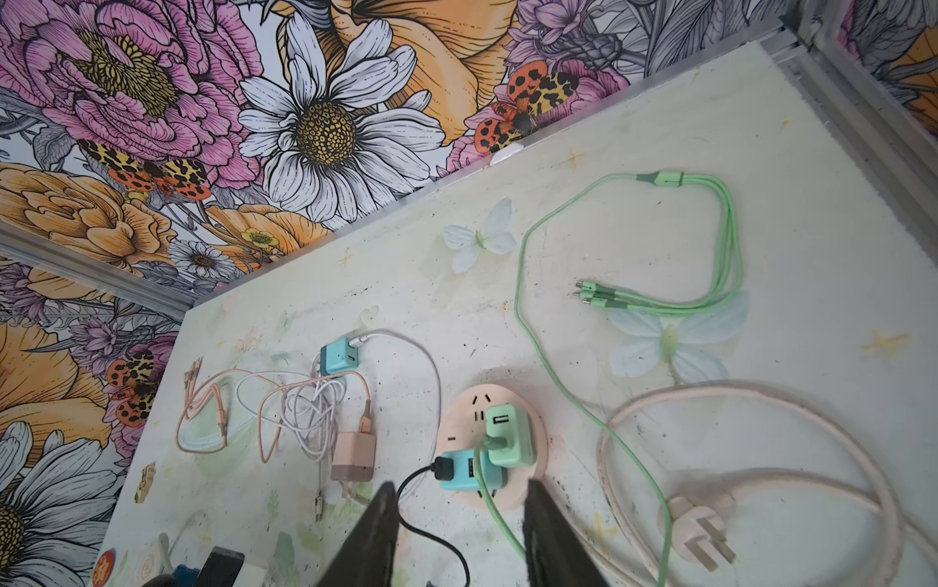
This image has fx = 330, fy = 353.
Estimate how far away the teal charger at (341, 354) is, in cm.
44.8
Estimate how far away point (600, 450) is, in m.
0.268
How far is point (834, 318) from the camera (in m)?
0.239
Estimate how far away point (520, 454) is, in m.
0.235
